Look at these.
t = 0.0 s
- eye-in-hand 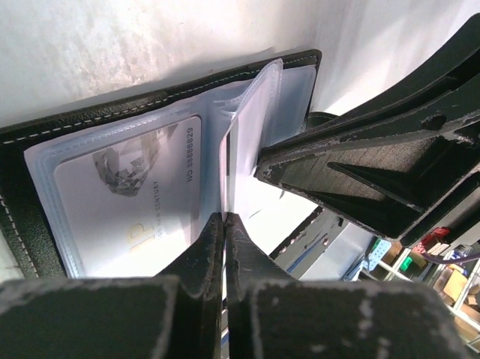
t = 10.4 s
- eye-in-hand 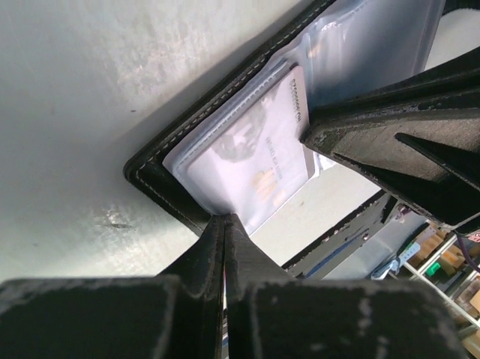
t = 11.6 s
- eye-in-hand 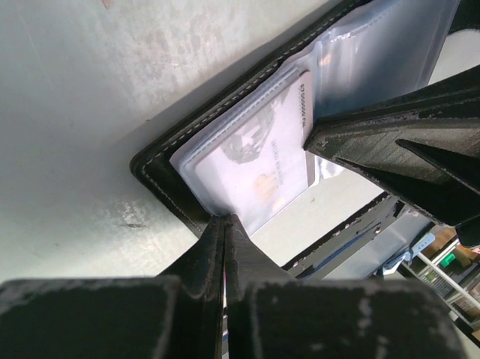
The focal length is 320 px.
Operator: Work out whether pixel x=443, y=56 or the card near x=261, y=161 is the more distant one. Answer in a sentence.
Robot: Pixel x=443, y=56 sits farther back.
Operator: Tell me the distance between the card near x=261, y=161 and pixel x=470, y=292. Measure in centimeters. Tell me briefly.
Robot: 457.3 cm or so.
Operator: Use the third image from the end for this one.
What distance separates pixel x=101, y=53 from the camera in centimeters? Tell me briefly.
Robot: About 8.9 cm from the camera.
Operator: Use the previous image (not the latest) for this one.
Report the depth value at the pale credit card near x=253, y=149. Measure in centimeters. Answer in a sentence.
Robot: The camera is 12.4 cm from the pale credit card near x=253, y=149.
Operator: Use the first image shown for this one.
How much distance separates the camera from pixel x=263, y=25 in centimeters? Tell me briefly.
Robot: 13.3 cm, roughly.
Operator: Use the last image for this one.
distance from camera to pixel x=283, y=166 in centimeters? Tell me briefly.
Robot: 14.6 cm or so.
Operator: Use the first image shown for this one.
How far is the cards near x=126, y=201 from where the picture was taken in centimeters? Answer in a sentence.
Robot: It's roughly 12.0 cm from the lens.
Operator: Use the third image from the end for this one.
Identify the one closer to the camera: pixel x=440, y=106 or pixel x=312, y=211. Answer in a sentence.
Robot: It looks like pixel x=440, y=106 is nearer.
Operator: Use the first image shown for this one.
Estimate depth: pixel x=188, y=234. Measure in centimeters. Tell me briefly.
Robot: Around 16.2 cm.
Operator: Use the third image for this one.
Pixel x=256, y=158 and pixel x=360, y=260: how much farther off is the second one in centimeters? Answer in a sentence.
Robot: That's about 39.5 cm.
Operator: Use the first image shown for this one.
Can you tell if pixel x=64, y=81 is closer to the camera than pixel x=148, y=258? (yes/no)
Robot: Yes.
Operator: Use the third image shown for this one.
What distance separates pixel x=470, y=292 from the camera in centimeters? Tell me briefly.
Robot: Roughly 368.2 cm from the viewpoint.
